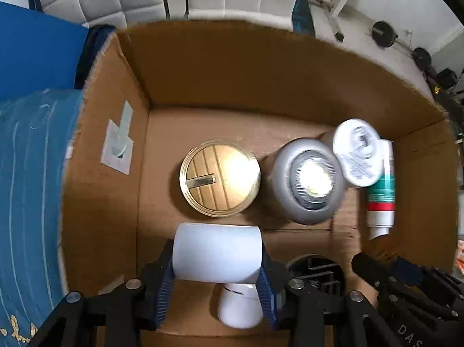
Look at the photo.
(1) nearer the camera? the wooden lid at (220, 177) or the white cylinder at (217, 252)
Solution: The white cylinder
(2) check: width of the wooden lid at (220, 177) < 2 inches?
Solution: No
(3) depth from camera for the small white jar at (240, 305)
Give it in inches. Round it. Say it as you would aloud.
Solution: Six inches
